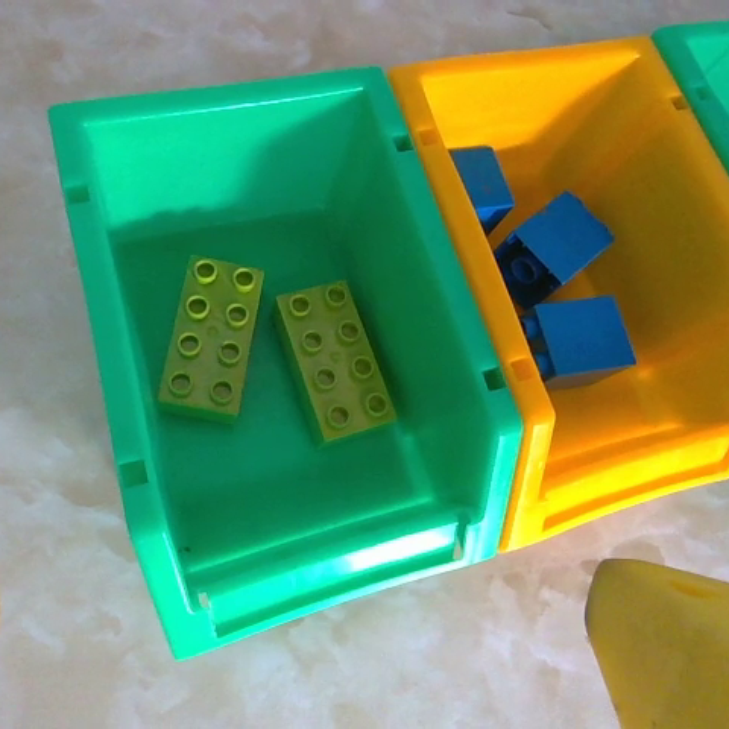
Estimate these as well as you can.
Operator: If I'm facing the camera, should I look to my left or right of the blue brick at pixel <561, 239> to find the yellow-green lego at pixel <202, 380>?
Robot: right
Operator: Scanning the photo bottom row first and moving up, which gets encountered earlier, the yellow-green lego at pixel <202, 380> or the blue brick at pixel <561, 239>?
Robot: the yellow-green lego
Operator: For the yellow-green lego at pixel <202, 380> to have a larger x coordinate than the blue brick at pixel <561, 239>, which way must the x-axis increase across the image: left or right?
Robot: left
